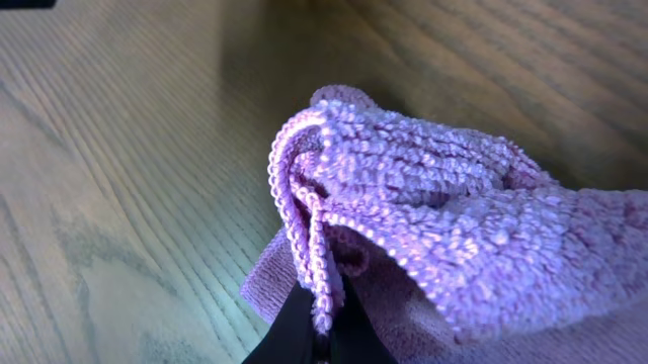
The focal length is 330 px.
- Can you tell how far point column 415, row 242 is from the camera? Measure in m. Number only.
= 0.090
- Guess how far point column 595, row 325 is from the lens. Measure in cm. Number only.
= 11.2
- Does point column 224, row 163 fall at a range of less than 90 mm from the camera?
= No
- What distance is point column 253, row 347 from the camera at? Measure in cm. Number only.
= 16.9
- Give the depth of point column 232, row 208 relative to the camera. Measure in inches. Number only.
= 7.5
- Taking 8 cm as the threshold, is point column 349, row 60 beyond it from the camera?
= Yes
